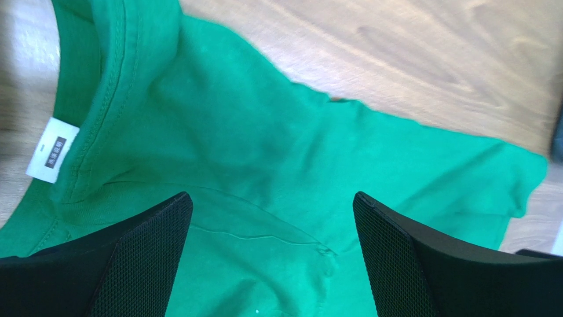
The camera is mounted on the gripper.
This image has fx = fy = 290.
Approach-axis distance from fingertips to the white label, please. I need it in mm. 16 mm
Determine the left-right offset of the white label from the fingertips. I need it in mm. 112 mm left
